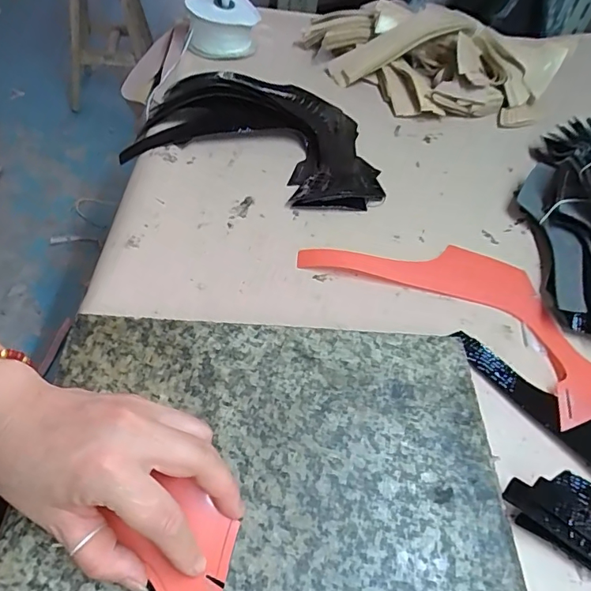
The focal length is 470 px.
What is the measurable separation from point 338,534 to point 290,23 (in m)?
0.707

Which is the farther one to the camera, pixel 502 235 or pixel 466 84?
pixel 466 84

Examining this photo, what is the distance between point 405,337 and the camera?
36.8cm

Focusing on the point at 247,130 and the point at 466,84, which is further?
the point at 466,84

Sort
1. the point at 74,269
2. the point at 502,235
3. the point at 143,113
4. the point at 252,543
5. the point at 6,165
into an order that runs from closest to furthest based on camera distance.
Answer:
the point at 252,543, the point at 502,235, the point at 143,113, the point at 74,269, the point at 6,165

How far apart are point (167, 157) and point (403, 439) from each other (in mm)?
384

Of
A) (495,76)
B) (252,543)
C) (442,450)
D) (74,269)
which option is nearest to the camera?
(252,543)

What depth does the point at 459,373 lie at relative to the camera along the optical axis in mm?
353

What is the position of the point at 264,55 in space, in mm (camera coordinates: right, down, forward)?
(-50, -379, 775)

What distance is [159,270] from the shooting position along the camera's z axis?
41.7 centimetres

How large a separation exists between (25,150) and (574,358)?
1884mm

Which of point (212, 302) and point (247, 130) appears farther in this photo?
point (247, 130)

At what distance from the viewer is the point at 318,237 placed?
46.1 centimetres

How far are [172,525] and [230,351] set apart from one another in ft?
0.462

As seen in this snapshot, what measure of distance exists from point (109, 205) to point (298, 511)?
4.493 feet

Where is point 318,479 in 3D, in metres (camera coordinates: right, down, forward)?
(0.014, 0.116, 0.289)

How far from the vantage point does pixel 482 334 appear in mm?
410

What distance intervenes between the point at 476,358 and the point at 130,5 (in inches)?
70.43

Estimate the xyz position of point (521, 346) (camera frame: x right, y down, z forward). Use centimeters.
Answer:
(19.2, 4.4, 40.5)

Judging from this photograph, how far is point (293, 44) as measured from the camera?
714mm

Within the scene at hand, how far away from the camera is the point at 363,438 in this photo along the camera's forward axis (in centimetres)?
31.1

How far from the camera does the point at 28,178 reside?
1629 millimetres

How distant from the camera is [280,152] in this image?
0.541 metres
